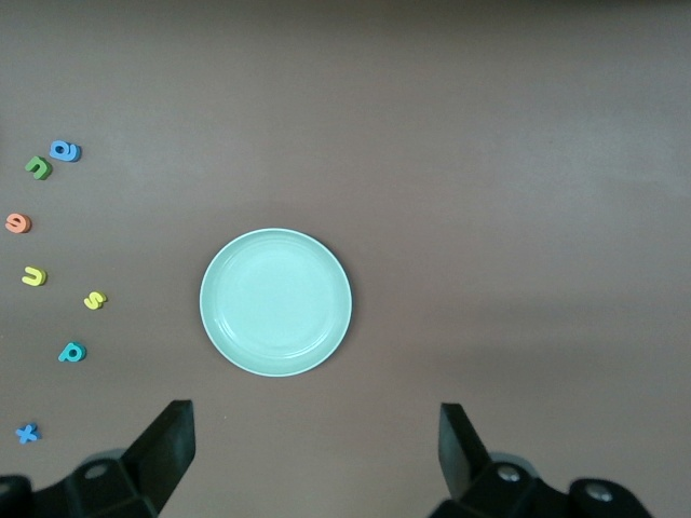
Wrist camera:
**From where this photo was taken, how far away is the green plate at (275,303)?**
56.9 cm

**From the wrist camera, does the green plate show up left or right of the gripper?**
left

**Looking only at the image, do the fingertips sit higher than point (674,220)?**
no

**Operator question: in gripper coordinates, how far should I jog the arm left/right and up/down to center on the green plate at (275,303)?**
8.4 cm left and 4.6 cm down

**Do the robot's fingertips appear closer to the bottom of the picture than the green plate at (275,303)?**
yes

